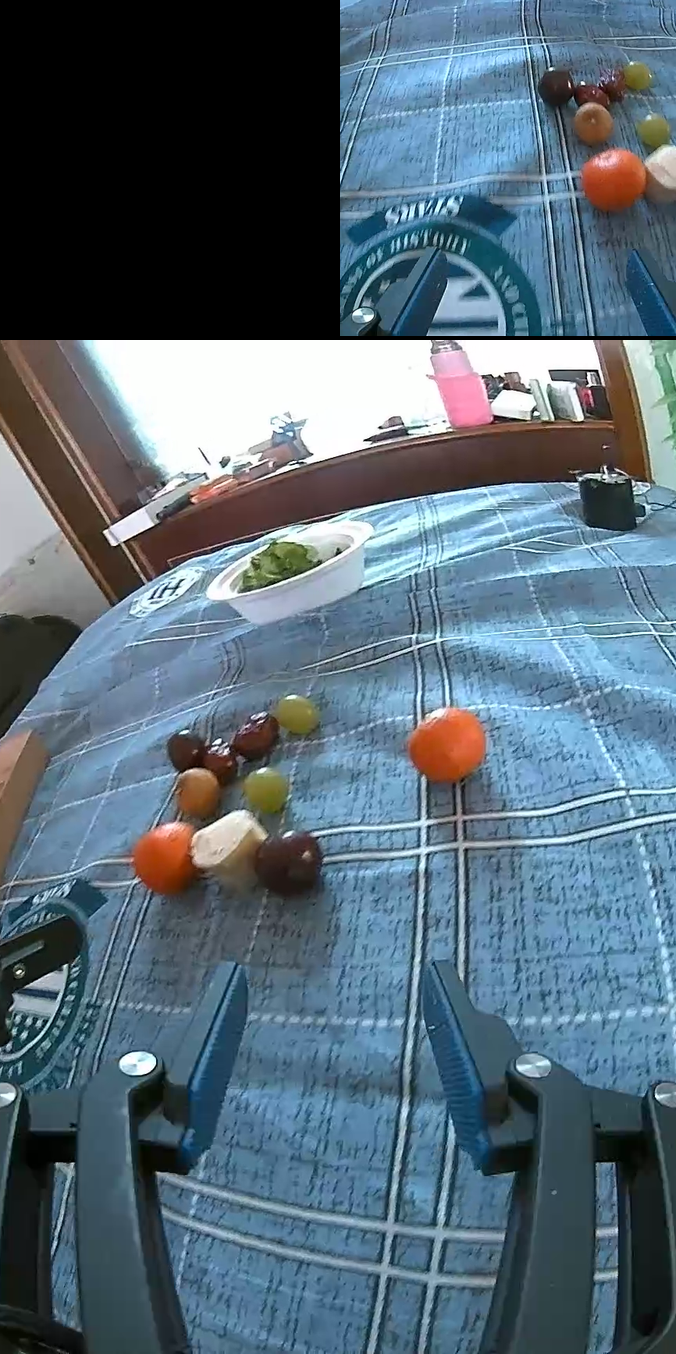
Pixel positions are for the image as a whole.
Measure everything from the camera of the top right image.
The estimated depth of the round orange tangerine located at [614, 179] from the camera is 16.4 cm.
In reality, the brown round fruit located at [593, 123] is 2.7 cm wide.
